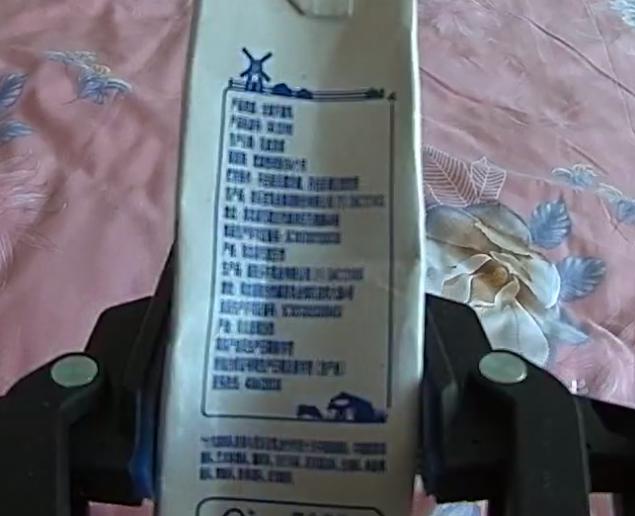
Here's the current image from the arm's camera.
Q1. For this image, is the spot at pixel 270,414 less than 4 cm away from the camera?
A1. No

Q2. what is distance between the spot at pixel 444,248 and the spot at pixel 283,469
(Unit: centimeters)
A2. 51.4 cm

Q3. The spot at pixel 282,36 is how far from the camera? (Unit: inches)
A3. 3.5 in

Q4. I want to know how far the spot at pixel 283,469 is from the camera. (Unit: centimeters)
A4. 8.2 cm

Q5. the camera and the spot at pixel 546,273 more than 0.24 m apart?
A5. Yes

